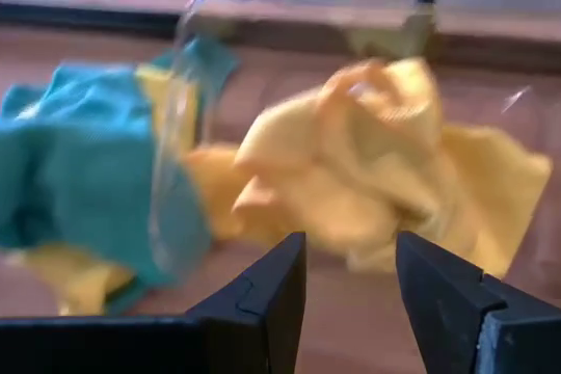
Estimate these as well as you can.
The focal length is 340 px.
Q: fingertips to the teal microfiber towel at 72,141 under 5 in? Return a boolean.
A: false
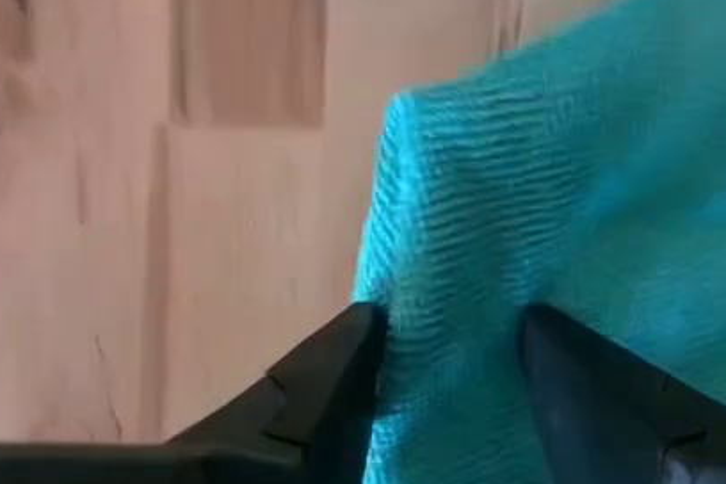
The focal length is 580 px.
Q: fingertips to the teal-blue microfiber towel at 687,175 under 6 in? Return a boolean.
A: true
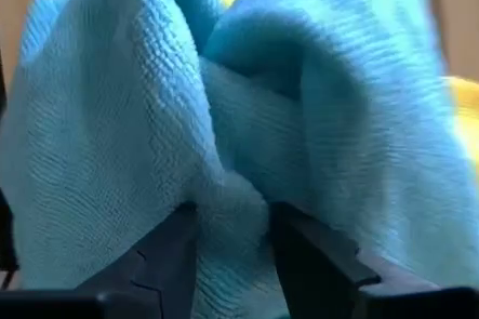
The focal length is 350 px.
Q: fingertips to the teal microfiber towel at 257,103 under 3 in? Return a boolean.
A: true
